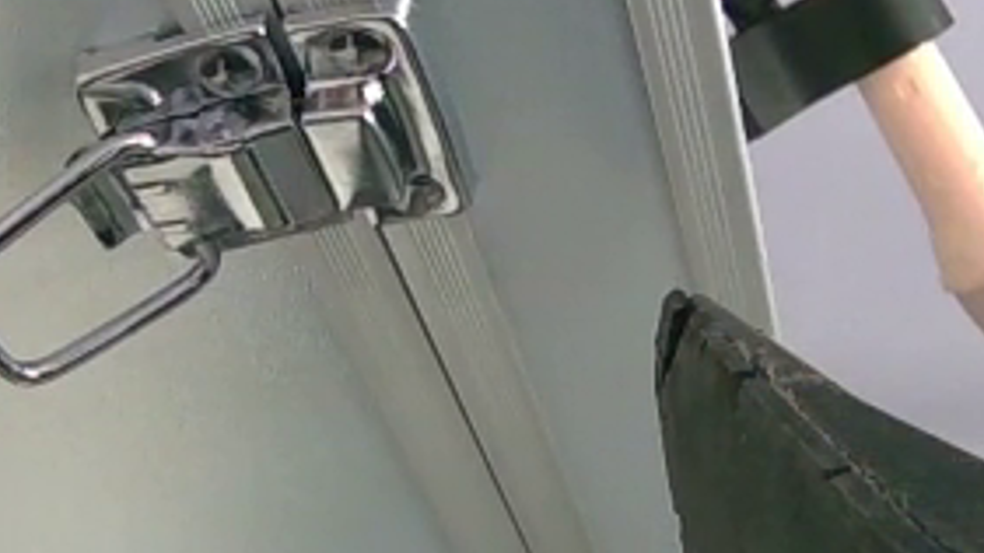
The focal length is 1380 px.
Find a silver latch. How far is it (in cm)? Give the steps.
Location: (253, 131)
Edge pixels: (131, 47), (220, 261)
Size in pixels = sqrt((220 - 131)^2 + (261 - 47)^2) = 232 px
Actual size: about 2.5 cm
Depth = focal length * actual size / size in pixels = 1380 * 2.5 / 232 = 14.9 cm
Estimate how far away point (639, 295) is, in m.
0.170
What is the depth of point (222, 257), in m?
0.160
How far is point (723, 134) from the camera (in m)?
0.151
